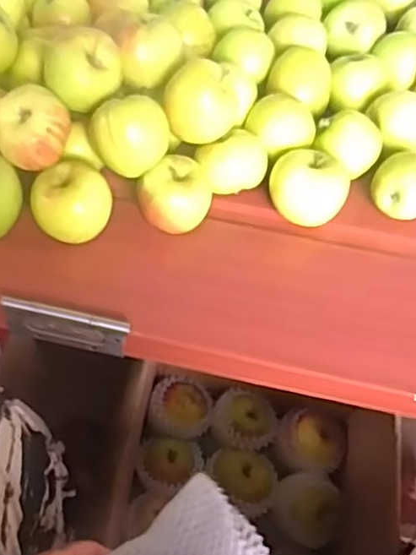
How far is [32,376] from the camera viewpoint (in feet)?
2.275

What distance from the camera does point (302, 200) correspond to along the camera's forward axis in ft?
1.883

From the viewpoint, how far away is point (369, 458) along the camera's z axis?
726 mm

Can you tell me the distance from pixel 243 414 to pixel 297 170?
33.6 cm

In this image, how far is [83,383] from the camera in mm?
809

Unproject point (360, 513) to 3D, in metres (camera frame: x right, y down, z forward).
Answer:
(0.162, 0.254, 0.705)

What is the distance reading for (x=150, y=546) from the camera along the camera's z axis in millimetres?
421

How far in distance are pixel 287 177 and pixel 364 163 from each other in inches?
3.51

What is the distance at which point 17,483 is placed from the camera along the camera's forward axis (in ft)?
1.407

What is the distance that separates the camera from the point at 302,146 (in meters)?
0.598

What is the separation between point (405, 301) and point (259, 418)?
238 mm

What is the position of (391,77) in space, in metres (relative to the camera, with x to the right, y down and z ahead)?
(0.177, -0.193, 0.684)

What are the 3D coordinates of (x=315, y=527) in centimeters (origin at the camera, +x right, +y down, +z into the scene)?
(12.1, 28.5, 73.9)

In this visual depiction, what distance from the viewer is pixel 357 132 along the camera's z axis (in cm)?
60.7

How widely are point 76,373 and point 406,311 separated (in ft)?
1.299

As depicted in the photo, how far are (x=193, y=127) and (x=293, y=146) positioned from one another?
9.7 cm

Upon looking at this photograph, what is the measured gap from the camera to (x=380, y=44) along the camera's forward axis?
718 mm

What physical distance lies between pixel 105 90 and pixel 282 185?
0.167m
